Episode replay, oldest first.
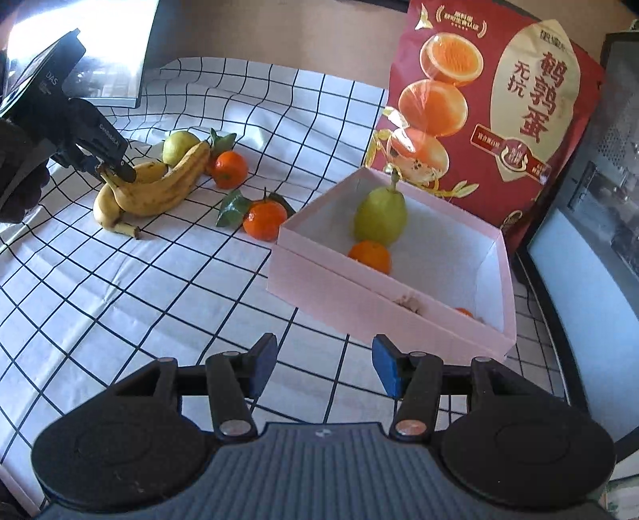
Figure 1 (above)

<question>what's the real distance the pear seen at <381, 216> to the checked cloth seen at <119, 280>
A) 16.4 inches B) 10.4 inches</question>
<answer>B)</answer>
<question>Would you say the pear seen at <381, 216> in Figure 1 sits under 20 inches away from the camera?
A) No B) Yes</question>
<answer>B)</answer>
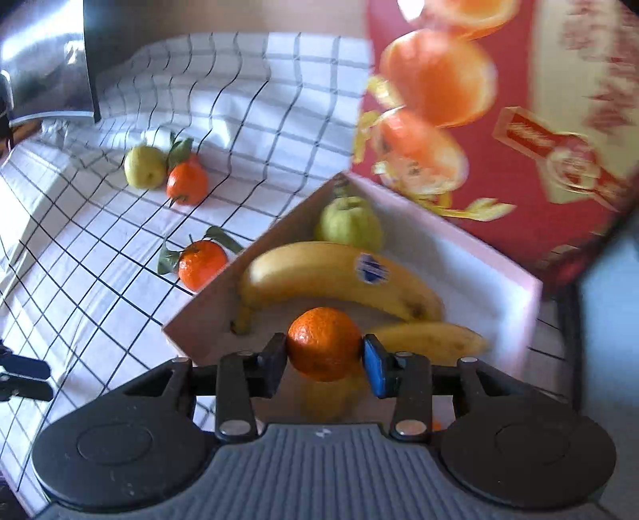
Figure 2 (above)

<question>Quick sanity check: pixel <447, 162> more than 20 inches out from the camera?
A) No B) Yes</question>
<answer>A)</answer>
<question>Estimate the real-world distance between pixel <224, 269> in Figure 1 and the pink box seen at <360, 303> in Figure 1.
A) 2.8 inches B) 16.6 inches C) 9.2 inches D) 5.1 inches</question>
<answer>D)</answer>
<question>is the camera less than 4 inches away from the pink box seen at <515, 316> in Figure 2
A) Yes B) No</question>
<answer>B)</answer>
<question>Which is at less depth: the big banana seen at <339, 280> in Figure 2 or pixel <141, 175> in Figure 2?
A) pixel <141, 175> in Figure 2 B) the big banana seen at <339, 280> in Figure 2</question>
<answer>B)</answer>
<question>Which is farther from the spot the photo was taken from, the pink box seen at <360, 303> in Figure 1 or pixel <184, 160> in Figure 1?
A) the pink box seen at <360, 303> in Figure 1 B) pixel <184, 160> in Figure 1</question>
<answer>B)</answer>
